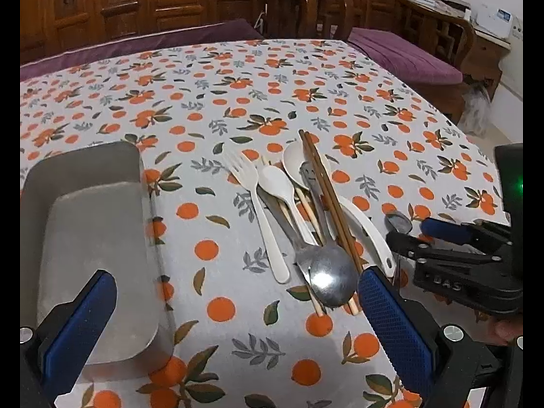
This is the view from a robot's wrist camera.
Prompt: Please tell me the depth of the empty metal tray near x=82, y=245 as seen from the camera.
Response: Approximately 23.6 cm

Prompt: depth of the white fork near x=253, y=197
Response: Approximately 29.8 cm

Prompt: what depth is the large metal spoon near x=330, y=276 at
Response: Approximately 23.3 cm

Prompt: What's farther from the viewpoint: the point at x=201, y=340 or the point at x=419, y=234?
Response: The point at x=419, y=234

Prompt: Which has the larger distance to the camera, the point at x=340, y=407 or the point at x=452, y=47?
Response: The point at x=452, y=47

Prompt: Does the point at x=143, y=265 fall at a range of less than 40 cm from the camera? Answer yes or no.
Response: Yes

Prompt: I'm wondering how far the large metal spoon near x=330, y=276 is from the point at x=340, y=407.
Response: Approximately 10.5 cm

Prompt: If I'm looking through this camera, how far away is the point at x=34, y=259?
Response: Approximately 20.4 cm

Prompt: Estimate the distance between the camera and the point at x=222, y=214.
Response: Approximately 28.4 cm

